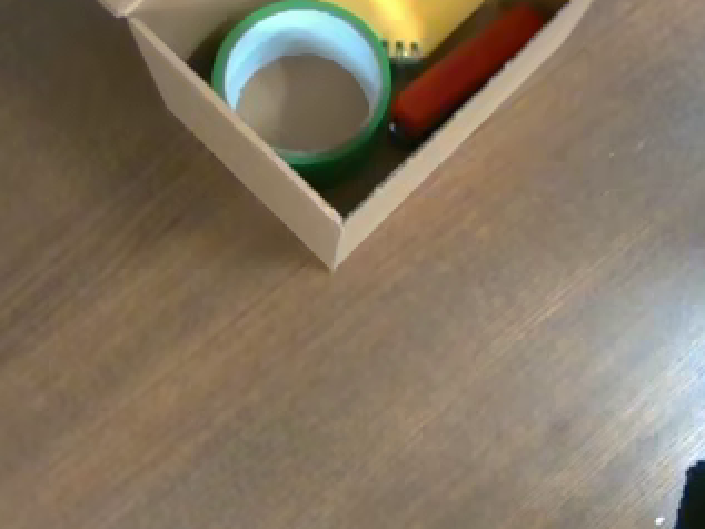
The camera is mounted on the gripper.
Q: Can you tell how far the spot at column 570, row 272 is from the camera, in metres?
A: ~0.401 m
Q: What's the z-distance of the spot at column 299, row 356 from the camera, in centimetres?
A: ~38.5 cm
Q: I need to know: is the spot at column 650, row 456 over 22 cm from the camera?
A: yes
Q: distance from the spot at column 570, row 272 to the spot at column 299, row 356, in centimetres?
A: ~15.6 cm
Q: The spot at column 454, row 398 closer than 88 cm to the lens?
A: yes
